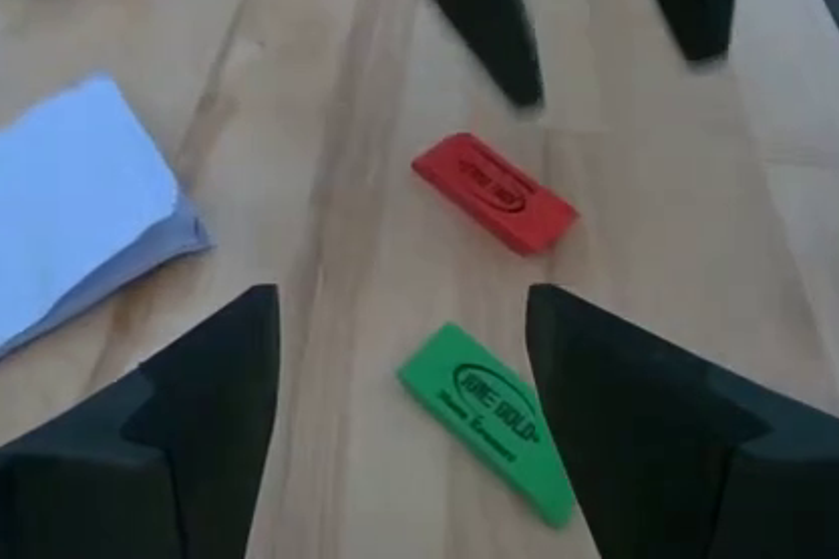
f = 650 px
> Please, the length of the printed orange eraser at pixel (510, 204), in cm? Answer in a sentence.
In the real world, the longest dimension of the printed orange eraser at pixel (510, 204) is about 4.8 centimeters.
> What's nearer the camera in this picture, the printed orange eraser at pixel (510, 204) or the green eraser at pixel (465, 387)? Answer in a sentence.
Measured from the camera, the closer of the printed orange eraser at pixel (510, 204) and the green eraser at pixel (465, 387) is the green eraser.
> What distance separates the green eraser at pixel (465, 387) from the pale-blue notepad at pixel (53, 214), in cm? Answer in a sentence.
The pale-blue notepad at pixel (53, 214) lies at a distance from the green eraser at pixel (465, 387) of about 12.5 centimeters.
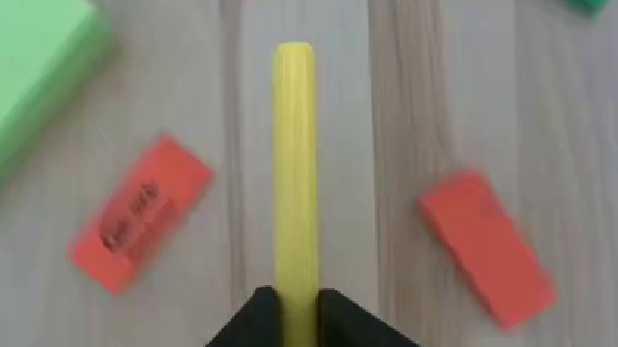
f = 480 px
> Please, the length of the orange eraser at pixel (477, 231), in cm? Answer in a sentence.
In the real world, the longest dimension of the orange eraser at pixel (477, 231) is about 4.9 centimeters.
